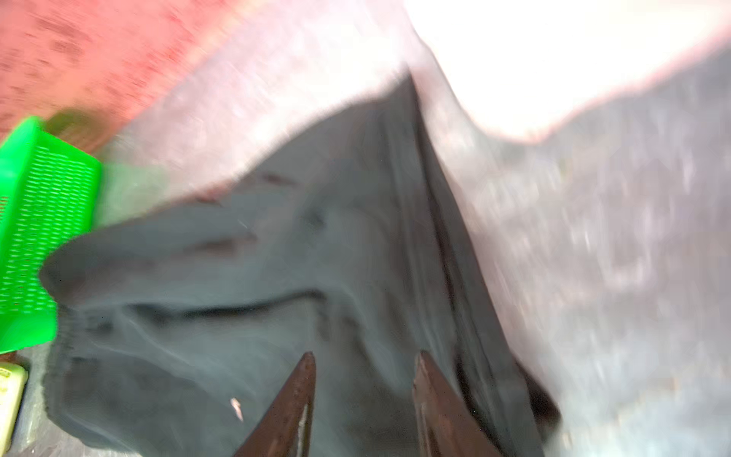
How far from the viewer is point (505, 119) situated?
0.606ft

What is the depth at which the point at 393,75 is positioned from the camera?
23.7 cm

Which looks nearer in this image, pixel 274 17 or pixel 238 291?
pixel 238 291

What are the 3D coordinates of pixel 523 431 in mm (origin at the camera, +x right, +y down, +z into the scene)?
(82, 98, 128)

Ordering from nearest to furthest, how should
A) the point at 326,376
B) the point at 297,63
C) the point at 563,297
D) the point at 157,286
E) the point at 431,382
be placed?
the point at 431,382 < the point at 563,297 < the point at 326,376 < the point at 157,286 < the point at 297,63

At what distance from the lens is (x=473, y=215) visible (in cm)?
18.1

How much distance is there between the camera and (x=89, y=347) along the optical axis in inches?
10.28

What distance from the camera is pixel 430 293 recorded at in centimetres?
16.2

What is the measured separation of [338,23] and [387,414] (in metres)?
0.345

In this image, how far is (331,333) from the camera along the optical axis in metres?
0.179

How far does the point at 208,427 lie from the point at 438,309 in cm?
21.0

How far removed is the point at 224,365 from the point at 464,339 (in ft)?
0.614

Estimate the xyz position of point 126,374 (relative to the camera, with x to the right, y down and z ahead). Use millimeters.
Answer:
(-222, 136, 243)

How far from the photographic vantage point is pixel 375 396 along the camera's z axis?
16.4cm

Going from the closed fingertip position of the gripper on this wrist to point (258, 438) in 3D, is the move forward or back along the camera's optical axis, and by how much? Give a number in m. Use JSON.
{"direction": "back", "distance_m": 0.035}

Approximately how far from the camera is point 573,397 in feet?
0.457

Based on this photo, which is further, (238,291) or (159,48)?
(159,48)

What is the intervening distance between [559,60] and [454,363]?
0.658 ft

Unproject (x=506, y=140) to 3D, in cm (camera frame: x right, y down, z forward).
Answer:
(10.3, -5.4, 18.1)

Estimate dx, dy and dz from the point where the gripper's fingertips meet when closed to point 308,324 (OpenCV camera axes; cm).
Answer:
(-3.7, 1.9, 9.2)

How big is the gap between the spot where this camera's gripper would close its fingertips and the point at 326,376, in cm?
9.4

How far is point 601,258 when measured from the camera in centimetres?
14.6

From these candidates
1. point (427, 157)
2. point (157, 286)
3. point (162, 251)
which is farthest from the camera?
point (162, 251)

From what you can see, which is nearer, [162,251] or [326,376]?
[326,376]

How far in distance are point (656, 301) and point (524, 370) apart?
74mm

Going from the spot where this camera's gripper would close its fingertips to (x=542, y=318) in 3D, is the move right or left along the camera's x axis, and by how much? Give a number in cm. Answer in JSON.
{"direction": "right", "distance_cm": 10.9}

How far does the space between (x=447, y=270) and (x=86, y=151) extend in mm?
775
